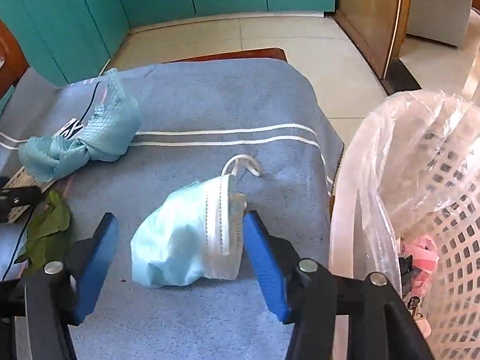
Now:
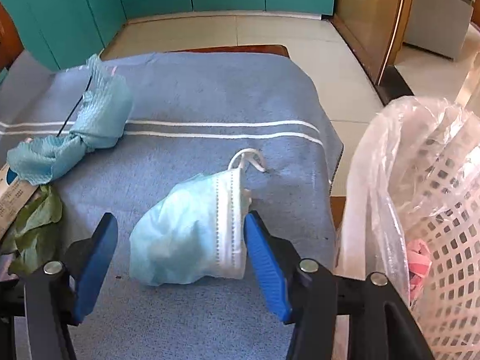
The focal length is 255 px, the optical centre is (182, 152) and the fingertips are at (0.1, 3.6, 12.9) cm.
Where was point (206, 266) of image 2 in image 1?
[201, 268]
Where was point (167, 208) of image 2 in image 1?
[163, 215]
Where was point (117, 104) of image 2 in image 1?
[125, 123]
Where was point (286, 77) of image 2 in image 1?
[283, 80]
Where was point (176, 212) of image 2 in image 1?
[171, 218]
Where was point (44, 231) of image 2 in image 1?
[52, 239]
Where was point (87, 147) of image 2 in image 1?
[90, 157]
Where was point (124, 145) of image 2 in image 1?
[128, 156]
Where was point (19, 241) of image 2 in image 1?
[30, 250]
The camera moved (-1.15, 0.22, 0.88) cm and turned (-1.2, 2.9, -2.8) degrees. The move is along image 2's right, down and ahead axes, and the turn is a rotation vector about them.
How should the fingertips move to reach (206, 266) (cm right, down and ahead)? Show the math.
Same point in image 1: (201, 268)
Lens distortion: small
With the camera's turn undone = (201, 268) rotated by (1.2, -2.9, 2.8) degrees = (182, 262)
Shift in x = 182 − 206 = -24 px
Pixels from centre = 182 − 182 = 0 px
Depth = (focal length × move right − pixels from centre × move ahead) ÷ shift = (255 × (-1.15) − 0 × 0.88) ÷ (-24) = (-293.25 − 0) ÷ (-24) = -293.25 ÷ (-24) = 12.2 cm
Right of the camera ≈ 1.2 cm
Down from the camera ≈ 5.9 cm
Offset = (right, down, depth) − fingertips = (1.2, 5.9, 12.2) − (0.1, 3.6, 12.9) = (1.1, 2.3, -0.7) cm
Is that point where the fingertips would close? no
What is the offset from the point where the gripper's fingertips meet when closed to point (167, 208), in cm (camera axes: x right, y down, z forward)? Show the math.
Same point in image 1: (163, 215)
Lens distortion: small
With the camera's turn undone = (163, 215) rotated by (1.2, -2.9, 2.8) degrees = (147, 208)
Shift in x = 147 − 167 = -20 px
Pixels from centre = 147 − 182 = -35 px
Depth = (focal length × move right − pixels from centre × move ahead) ÷ shift = (255 × (-1.15) − (-35) × 0.88) ÷ (-20) = (-293.25 − (-30.8)) ÷ (-20) = -262.45 ÷ (-20) = 13.1 cm
Right of the camera = (x − centre x) × depth ÷ focal length = (167 − 182) × 13.1 ÷ 255 = -0.8 cm
Down from the camera = (y − centre y) × depth ÷ focal length = (208 − 152) × 13.1 ÷ 255 = 2.9 cm
Offset = (right, down, depth) − fingertips = (-0.8, 2.9, 13.1) − (0.1, 3.6, 12.9) = (-0.9, -0.7, 0.2) cm
Is that point where the fingertips would close? yes
